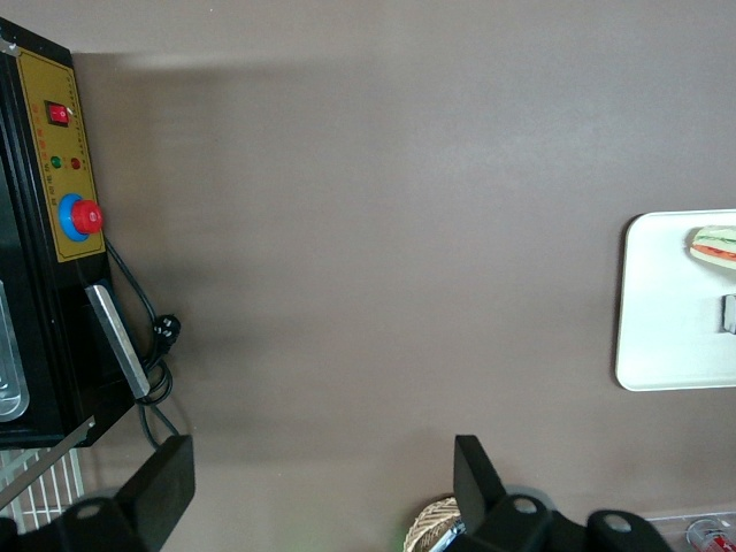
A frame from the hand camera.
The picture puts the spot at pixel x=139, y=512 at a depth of ten centimetres.
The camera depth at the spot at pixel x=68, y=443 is forty-seven centimetres.
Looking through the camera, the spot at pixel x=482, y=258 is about sixty centimetres away.
